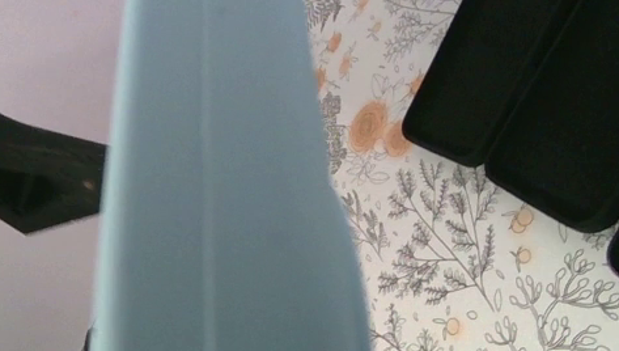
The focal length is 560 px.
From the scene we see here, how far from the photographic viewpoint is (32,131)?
5.45 inches

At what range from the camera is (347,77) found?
47.9 cm

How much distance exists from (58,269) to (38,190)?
0.72 m

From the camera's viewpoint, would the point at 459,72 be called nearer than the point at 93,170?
No

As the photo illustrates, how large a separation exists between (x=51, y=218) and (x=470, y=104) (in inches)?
10.22

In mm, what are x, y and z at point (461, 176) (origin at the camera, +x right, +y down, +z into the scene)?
(88, 1, 345)

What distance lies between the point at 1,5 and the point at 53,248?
348 mm

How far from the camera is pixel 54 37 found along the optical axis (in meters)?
0.69

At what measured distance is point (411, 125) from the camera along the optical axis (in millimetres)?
379

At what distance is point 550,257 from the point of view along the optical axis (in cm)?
28.4

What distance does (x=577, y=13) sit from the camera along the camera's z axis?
1.003 feet

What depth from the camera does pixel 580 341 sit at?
26.0cm

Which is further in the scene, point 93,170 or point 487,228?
point 487,228

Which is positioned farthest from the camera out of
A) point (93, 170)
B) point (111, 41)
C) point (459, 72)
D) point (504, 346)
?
point (111, 41)

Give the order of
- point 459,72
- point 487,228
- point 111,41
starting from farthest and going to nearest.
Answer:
1. point 111,41
2. point 459,72
3. point 487,228

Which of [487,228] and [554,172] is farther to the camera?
[487,228]

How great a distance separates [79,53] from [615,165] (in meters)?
0.64

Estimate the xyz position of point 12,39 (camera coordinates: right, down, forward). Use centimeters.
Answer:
(-37.3, -17.1, 66.6)

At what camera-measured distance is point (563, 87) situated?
11.86 inches

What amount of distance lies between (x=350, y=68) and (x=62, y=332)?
0.66 m

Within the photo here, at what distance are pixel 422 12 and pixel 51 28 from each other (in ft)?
1.60

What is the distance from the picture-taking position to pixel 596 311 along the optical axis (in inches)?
10.20

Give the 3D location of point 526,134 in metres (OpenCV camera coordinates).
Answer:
(0.111, -0.021, 0.309)
